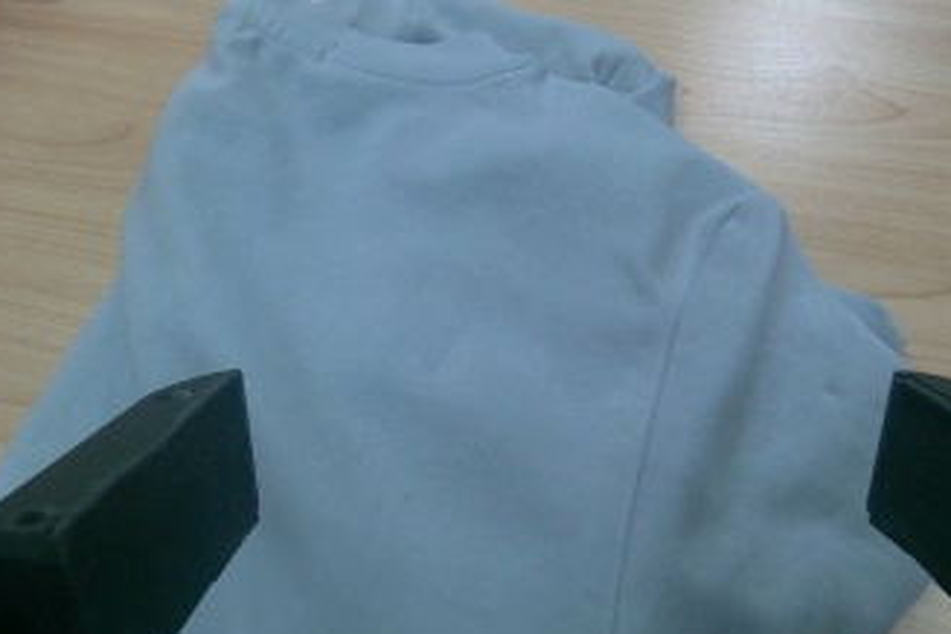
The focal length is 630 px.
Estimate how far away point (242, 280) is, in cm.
17.5
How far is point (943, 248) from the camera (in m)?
0.178
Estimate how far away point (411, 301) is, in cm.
16.4
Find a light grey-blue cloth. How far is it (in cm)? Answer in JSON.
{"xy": [565, 376], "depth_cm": 15.0}
